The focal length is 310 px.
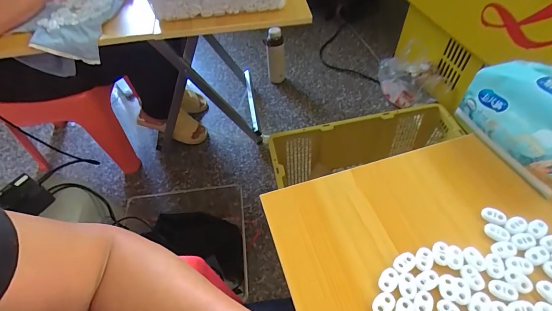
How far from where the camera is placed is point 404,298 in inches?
10.96

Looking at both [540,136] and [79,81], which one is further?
[79,81]

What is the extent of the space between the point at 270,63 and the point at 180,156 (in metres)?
0.49

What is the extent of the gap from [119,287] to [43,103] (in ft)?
2.39

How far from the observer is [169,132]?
3.447 ft

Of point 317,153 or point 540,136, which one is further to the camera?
point 317,153

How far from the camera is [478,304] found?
0.27 meters

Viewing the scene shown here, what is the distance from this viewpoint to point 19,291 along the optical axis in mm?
208

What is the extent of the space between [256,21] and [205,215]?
1.801ft

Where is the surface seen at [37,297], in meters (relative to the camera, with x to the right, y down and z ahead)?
(-0.168, 0.100, 0.220)

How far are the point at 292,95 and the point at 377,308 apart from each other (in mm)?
1010

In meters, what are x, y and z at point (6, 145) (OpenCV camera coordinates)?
(-0.980, -0.038, 1.134)

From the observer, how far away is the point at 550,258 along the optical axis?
0.29m

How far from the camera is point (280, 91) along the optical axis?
1.23 metres

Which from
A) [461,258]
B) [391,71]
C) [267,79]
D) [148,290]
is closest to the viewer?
[148,290]

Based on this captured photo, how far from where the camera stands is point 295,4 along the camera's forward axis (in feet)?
1.89

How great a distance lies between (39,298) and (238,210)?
741 millimetres

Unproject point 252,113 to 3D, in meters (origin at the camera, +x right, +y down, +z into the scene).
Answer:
(-0.084, -0.147, 1.103)

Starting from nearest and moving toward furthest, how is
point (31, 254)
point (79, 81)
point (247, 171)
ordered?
point (31, 254), point (79, 81), point (247, 171)

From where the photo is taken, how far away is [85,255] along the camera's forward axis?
0.884ft

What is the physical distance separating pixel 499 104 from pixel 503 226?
13.7cm

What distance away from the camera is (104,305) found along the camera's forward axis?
0.899ft

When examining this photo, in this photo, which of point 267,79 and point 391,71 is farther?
point 267,79
